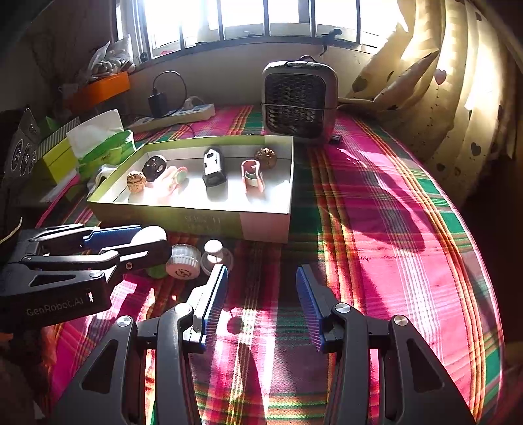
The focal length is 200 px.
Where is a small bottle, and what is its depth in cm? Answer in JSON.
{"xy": [216, 254], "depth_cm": 13.6}
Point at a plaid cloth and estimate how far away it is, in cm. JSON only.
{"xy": [393, 247], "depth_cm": 15.8}
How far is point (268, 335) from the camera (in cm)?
11.8
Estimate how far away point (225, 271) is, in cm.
11.3
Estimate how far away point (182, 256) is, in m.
0.138
